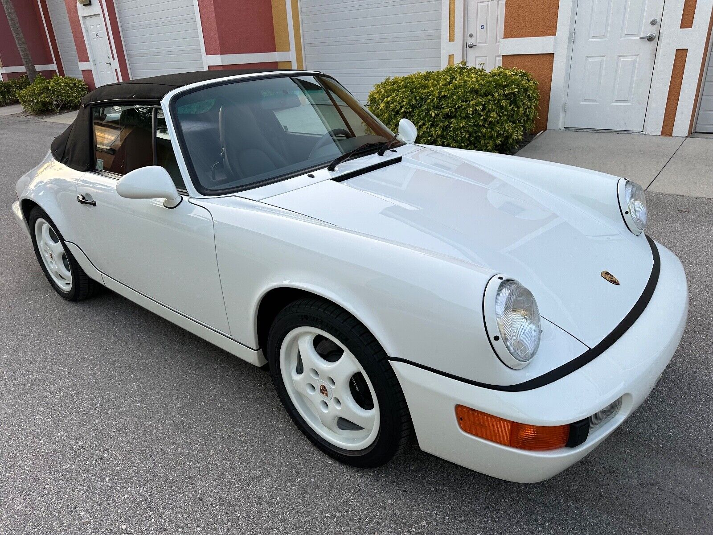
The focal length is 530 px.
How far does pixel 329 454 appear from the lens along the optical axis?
2.21 m

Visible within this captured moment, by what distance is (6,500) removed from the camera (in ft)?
6.89

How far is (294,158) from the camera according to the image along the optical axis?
8.65 ft

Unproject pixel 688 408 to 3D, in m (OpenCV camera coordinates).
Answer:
(1.47, 0.62, 2.36)

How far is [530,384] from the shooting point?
1616 mm

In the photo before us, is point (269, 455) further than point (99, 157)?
No

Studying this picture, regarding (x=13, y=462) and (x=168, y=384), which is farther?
(x=168, y=384)

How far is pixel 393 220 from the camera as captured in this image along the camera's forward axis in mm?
2152

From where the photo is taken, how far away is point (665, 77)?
6375 millimetres

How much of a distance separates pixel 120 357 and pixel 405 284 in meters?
2.07

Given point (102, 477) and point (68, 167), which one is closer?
point (102, 477)

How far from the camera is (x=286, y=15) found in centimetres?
1075

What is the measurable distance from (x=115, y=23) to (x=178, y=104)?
42.6 feet

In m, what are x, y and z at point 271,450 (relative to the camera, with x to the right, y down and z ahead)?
(-0.37, 0.79, 2.30)

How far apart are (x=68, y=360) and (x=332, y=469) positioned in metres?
1.81

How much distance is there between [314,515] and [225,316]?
0.93 meters

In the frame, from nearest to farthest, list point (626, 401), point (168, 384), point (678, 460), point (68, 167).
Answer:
point (626, 401)
point (678, 460)
point (168, 384)
point (68, 167)

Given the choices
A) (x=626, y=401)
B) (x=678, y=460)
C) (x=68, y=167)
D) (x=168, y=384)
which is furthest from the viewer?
(x=68, y=167)

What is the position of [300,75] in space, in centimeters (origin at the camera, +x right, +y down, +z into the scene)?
(-32, -111, 307)

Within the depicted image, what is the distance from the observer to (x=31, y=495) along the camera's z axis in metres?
2.12

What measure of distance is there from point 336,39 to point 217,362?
8.90 m

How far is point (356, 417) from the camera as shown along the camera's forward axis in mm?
2047

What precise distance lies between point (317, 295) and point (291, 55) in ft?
33.3
